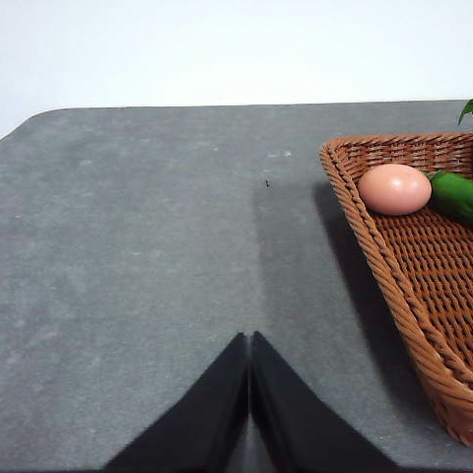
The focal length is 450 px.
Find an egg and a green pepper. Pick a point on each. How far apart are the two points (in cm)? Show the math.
Egg: at (392, 189), depth ≈ 37.6 cm
Green pepper: at (457, 196), depth ≈ 37.0 cm
Offset across the image ≈ 5.2 cm
Depth offset = 37.6 - 37.0 = 0.6 cm
Distance = √(offset across the image² + depth offset²) = √(5.2² + 0.6²) = 5.2 cm
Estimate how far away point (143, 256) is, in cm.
37.0
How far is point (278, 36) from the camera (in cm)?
67.1
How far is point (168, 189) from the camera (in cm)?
47.3
